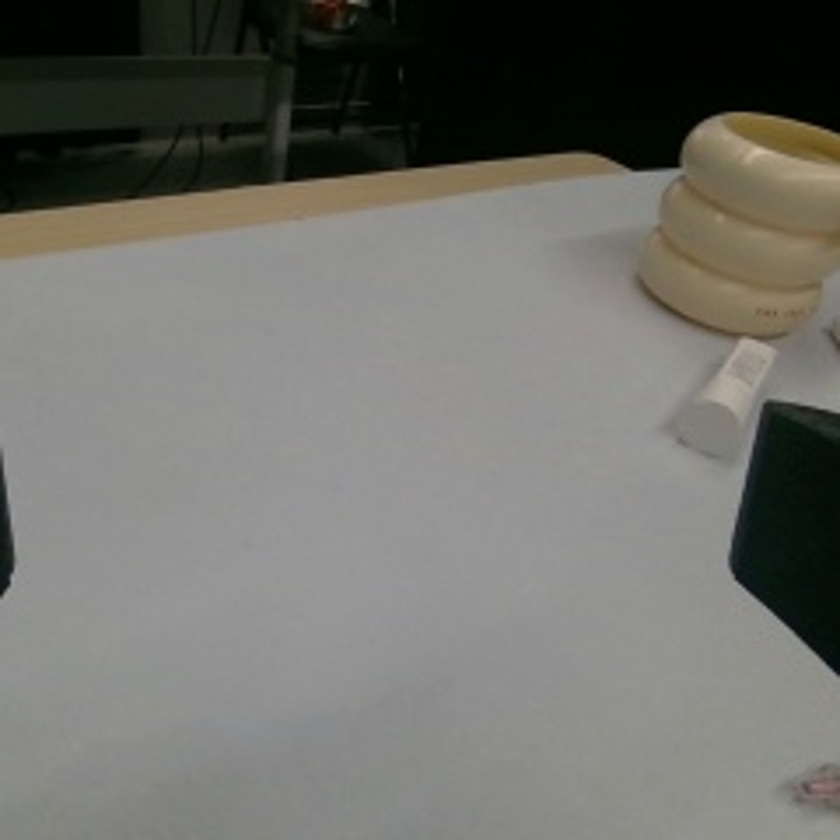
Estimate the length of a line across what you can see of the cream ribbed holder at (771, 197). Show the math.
Real span ≈ 13.1 cm
Opposite edges: (718, 326), (805, 123)
Apparent span = √((805 - 718)² + (326 - 123)²) = 221 px
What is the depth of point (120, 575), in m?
0.250
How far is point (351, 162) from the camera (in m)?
2.263
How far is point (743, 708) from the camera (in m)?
0.240
